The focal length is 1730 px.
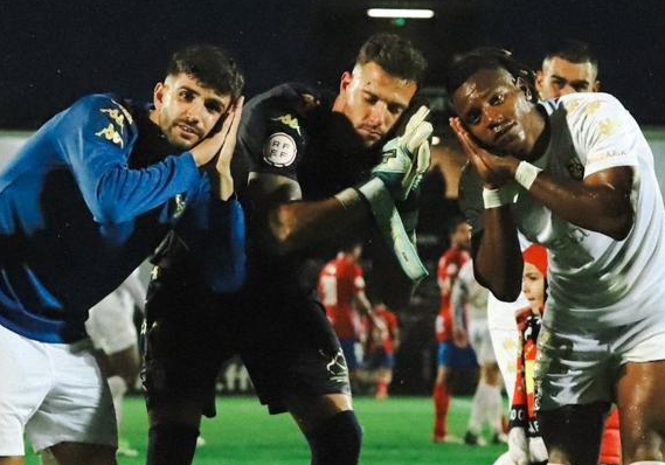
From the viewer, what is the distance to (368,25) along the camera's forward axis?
4755cm

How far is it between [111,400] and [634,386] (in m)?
1.81

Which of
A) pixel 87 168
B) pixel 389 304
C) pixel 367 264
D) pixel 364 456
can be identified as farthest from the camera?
pixel 367 264

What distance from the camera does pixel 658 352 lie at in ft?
19.5

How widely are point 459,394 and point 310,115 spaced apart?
26.8 m

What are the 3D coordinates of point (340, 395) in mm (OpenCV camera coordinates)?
(31, 608, 6432)

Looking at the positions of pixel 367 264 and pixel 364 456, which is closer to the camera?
pixel 364 456

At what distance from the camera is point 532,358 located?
7566 mm

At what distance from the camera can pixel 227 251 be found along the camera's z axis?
19.9 feet

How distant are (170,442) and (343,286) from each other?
1864 cm

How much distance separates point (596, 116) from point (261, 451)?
12.1 m

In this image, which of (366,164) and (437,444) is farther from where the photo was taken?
(437,444)

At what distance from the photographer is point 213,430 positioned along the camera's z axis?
20943mm

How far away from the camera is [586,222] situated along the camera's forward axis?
558 cm

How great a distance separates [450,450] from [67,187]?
12.5 metres

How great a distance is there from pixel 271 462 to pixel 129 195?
11025mm

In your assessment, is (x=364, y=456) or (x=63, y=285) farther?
(x=364, y=456)

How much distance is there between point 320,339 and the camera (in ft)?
21.2

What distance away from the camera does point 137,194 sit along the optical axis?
18.0ft

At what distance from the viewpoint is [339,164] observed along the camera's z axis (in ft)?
21.0

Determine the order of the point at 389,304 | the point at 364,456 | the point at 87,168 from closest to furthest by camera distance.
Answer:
the point at 87,168 → the point at 389,304 → the point at 364,456

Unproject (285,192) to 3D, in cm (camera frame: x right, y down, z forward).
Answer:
(-16, -14, 609)

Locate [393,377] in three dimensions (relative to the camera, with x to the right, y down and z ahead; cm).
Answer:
(120, 286, 3396)
